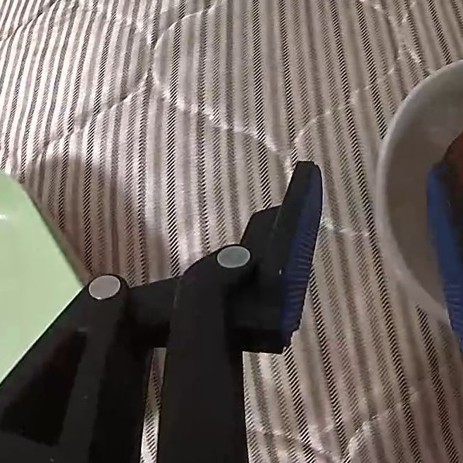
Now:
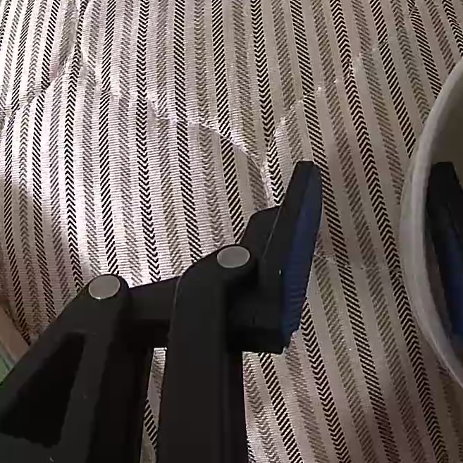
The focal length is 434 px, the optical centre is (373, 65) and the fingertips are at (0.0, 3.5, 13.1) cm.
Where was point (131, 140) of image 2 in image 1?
[192, 141]
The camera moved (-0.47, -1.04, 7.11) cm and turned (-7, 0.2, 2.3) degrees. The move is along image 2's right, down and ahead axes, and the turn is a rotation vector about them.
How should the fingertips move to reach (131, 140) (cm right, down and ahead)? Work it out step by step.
Same point in image 1: (192, 141)
Lens distortion: too large to triangulate
Depth ≈ 13.8 cm
Right of the camera ≈ -8.8 cm
Down from the camera ≈ 2.7 cm
Offset = (right, down, depth) − fingertips = (-8.8, 2.7, 13.8) − (0.0, 3.5, 13.1) = (-8.8, -0.8, 0.7) cm
Is that point where the fingertips would close? no
